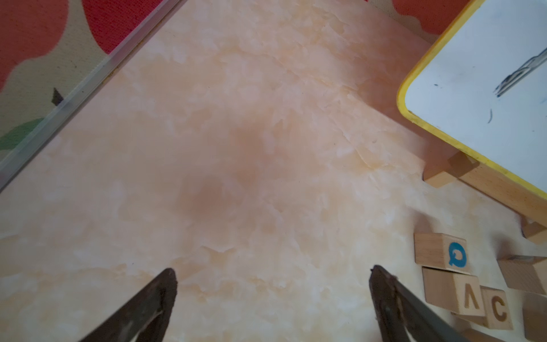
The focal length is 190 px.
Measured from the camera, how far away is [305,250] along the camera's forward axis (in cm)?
17.6

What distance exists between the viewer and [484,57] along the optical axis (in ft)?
0.476

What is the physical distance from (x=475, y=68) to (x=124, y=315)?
258mm

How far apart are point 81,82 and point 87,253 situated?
182 mm

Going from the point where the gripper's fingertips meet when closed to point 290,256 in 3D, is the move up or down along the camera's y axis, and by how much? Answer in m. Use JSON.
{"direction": "down", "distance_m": 0.025}

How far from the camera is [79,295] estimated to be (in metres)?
0.131

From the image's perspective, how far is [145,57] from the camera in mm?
190

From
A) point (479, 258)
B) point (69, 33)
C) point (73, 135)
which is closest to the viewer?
point (73, 135)

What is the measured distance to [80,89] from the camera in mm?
212

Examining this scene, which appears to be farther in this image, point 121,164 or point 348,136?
point 348,136

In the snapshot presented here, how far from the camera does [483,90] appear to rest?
0.157 metres

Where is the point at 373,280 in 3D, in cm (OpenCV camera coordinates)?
(4.9, 5.0, 9.1)

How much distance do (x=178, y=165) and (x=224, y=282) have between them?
10.1 cm

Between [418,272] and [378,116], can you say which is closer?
[418,272]

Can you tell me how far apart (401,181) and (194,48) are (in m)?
0.273

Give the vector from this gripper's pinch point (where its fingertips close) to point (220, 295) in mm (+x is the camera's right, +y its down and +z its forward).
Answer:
(-39, 44, 56)

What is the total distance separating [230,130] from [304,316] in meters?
0.170

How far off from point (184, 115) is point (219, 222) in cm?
10.0

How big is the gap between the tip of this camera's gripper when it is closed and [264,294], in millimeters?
79

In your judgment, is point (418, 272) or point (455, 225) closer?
point (418, 272)

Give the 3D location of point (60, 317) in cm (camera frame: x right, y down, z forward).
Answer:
(-13.9, 9.3, 12.6)

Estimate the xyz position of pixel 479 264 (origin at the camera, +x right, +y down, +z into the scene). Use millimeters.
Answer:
(240, 104, 219)

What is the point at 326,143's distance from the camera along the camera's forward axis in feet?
0.704

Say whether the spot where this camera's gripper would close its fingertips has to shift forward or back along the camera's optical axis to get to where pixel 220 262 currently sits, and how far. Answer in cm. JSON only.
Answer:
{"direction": "forward", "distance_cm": 6.2}

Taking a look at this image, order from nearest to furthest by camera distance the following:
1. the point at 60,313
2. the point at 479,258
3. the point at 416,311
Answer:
the point at 416,311
the point at 60,313
the point at 479,258

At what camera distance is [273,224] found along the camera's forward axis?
0.176 metres

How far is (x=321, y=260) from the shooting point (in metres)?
0.177
